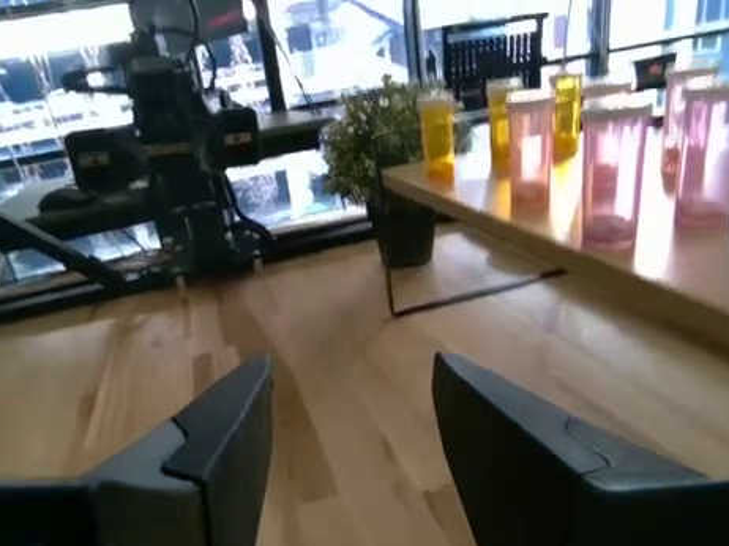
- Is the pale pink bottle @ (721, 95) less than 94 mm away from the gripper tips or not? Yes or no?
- No
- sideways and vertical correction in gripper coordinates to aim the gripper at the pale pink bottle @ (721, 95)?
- 161 mm to the right and 56 mm up
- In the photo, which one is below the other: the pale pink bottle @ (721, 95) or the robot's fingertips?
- The robot's fingertips
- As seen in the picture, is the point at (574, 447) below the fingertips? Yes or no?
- Yes
